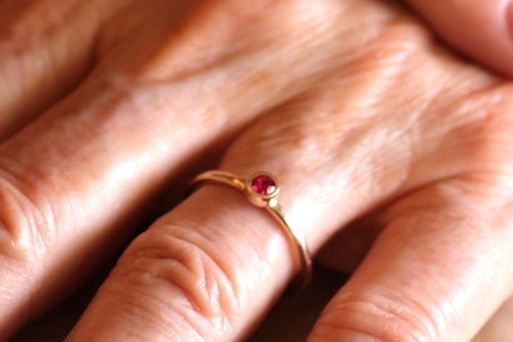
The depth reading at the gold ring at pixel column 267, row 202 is eight inches.
